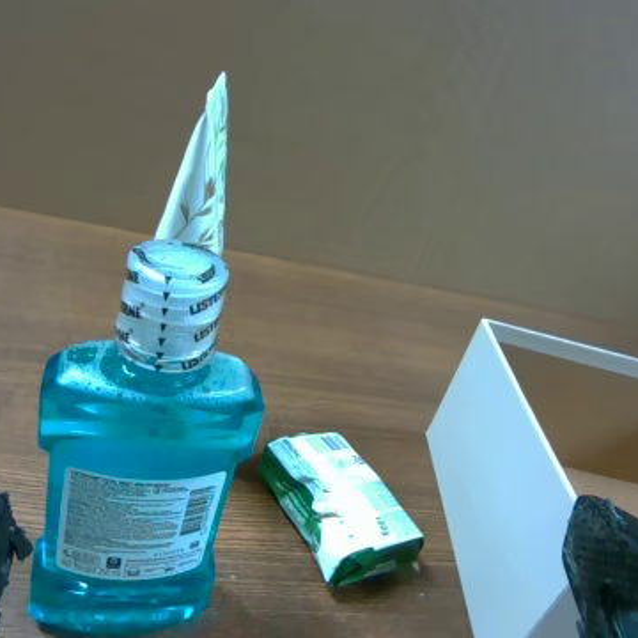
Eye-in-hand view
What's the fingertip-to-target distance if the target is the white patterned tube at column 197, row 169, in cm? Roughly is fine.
19 centimetres
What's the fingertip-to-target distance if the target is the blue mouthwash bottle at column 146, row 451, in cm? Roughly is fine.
11 centimetres
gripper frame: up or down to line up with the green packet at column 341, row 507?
down
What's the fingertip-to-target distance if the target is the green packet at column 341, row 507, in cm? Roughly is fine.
22 centimetres
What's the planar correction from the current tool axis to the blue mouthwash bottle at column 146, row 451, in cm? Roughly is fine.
left 5 centimetres / down 5 centimetres
